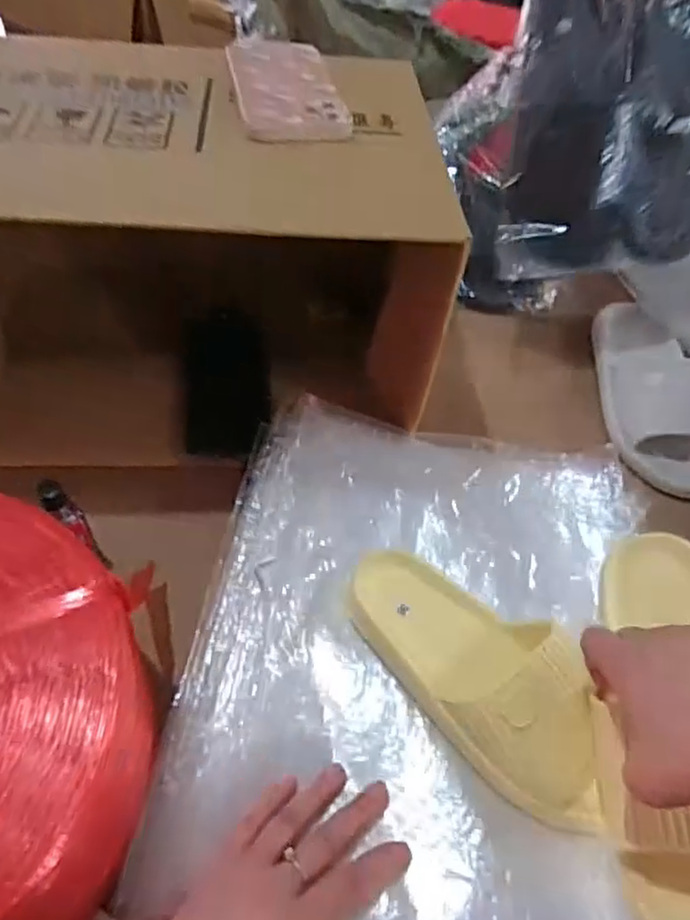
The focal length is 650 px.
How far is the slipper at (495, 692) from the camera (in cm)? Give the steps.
Opposite edges: (359, 562), (608, 834)
Physical size across the line of sight ≈ 25.2 cm
Apparent size = √((608 - 359)² + (834 - 562)²) = 369 px
Distance = focal length · physical size / apparent size = 650 · 25.2 / 369 = 44.4 cm
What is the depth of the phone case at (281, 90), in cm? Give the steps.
Opposite edges: (236, 103), (345, 103)
Physical size across the line of sight ≈ 8.7 cm
Apparent size = 345 - 236 = 109 px
Distance = focal length · physical size / apparent size = 650 · 8.7 / 109 = 51.9 cm
